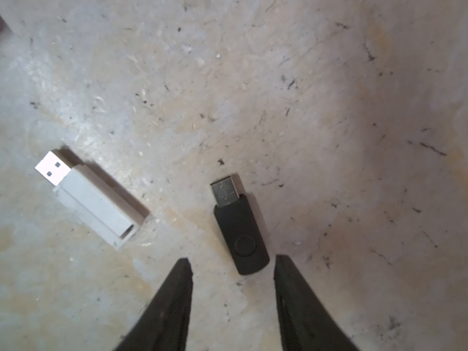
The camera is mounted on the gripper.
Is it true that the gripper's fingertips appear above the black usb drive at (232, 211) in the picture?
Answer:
no
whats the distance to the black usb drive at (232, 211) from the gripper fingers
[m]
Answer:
0.029
